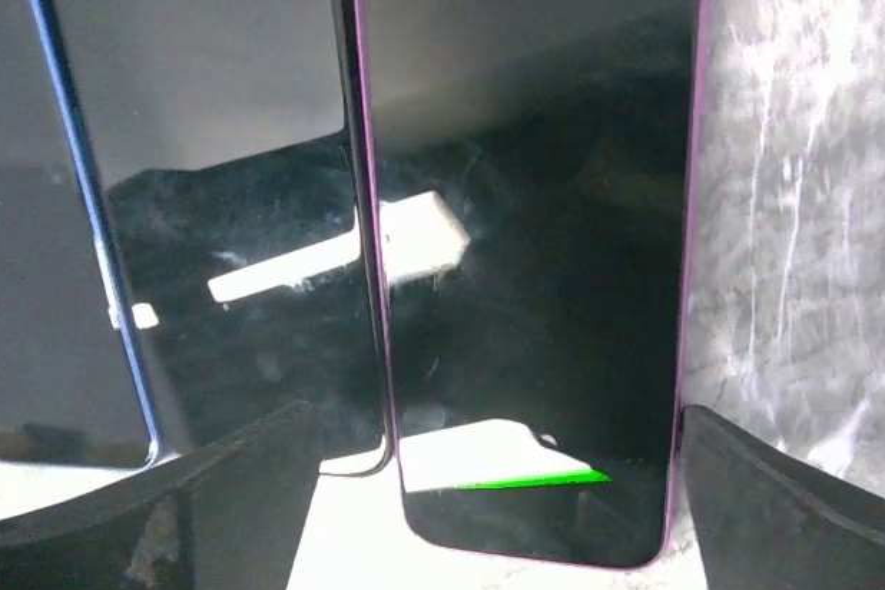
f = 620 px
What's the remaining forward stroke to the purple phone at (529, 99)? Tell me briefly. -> 1.6 inches from the fingertips.
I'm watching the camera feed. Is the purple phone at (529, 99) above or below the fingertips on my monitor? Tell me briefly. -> In the frame, the purple phone at (529, 99) is above the fingertips.
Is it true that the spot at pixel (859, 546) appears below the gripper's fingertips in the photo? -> Yes.
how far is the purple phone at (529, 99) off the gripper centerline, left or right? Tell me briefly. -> Around 0.3 inches right.
